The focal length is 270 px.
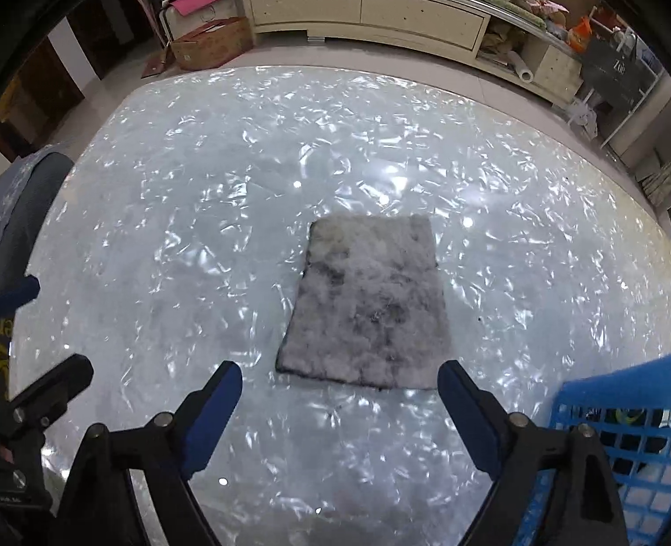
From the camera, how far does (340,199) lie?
0.501 feet

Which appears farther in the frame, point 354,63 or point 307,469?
point 354,63

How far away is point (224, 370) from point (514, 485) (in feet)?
0.324

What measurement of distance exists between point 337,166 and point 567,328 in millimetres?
180

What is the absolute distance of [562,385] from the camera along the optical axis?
0.110 m

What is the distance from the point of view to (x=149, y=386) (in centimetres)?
11.3

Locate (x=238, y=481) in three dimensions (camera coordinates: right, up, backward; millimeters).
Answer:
(-49, -102, -97)

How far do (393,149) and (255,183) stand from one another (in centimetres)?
9.3

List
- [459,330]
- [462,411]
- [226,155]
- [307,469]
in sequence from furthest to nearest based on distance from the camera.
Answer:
[226,155], [459,330], [307,469], [462,411]

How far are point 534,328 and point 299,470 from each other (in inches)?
5.80

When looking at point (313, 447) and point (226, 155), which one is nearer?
point (313, 447)

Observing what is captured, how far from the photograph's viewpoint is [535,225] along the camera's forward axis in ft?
0.482

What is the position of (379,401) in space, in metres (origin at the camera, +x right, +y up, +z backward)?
(0.020, -0.059, -0.112)

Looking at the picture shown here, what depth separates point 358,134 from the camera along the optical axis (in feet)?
0.554

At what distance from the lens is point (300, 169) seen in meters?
0.158

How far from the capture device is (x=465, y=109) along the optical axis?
18.3cm

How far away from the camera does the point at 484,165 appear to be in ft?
0.537

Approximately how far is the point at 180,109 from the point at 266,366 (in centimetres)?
24.2

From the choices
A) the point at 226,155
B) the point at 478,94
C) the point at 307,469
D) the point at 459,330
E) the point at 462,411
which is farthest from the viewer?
the point at 478,94

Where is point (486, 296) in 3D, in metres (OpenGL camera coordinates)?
(0.082, -0.012, -0.130)

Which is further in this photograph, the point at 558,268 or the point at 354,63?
the point at 354,63

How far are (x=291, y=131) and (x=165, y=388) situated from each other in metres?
0.179

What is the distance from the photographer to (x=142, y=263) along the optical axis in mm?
137
